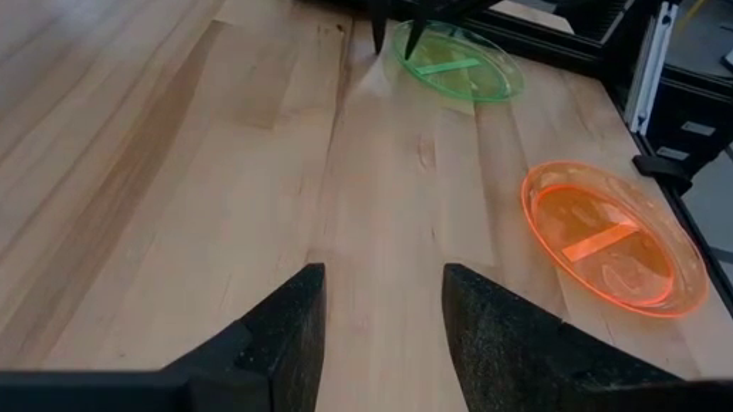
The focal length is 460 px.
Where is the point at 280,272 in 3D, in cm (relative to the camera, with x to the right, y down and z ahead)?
(-5.3, 4.1, 28.2)

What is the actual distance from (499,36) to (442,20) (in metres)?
0.076

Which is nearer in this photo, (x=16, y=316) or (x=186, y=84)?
(x=16, y=316)

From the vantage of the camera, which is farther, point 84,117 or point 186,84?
point 186,84

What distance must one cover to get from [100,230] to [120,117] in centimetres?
10.7

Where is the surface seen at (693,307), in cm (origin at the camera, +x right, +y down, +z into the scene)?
(24.4, 7.6, 34.8)

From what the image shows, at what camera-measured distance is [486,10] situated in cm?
59.9

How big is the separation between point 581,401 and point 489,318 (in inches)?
0.97

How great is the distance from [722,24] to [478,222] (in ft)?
14.557

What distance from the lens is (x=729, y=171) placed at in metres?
2.471

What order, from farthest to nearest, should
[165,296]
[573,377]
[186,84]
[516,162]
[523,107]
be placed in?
[523,107], [516,162], [186,84], [165,296], [573,377]

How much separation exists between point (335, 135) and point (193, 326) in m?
0.199

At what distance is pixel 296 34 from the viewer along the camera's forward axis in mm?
478

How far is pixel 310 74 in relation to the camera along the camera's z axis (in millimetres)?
436

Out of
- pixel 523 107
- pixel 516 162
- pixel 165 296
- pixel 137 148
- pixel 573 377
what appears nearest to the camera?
pixel 573 377

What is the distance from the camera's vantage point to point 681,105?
62.3 cm

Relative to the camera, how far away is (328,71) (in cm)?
44.8

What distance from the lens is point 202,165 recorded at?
12.67 inches

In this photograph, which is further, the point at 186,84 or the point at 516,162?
the point at 516,162

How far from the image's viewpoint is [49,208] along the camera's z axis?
26.6 cm

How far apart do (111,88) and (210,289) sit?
0.197m

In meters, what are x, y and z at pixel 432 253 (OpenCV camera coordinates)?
(0.046, 0.034, 0.327)

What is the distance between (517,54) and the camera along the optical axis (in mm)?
593
